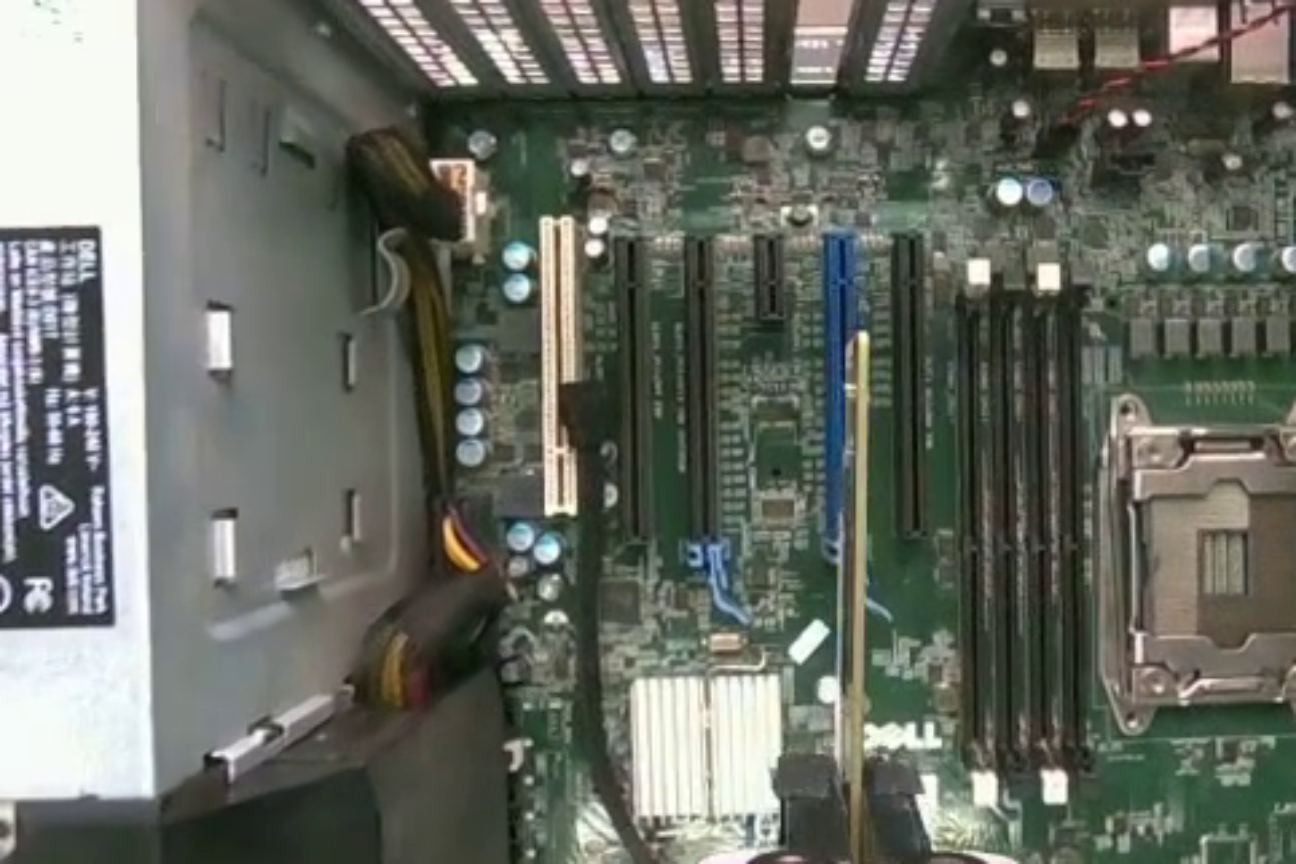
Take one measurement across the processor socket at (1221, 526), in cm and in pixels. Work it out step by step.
True span ≈ 8.4 cm
Edge pixels: (1220, 428), (1225, 705)
Span in pixels = √((1225 − 1220)² + (705 − 428)²) = 277 px
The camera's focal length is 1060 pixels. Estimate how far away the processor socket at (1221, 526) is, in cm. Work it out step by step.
Depth = focal length × true span / span in pixels = 1060 × 8.4 / 277 = 32.1 cm
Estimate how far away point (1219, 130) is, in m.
0.324
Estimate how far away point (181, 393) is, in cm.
18.2
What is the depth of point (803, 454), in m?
0.320
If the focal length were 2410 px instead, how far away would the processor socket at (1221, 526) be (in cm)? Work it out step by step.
Depth = focal length × true span / span in pixels = 2410 × 8.4 / 277 = 73.1 cm
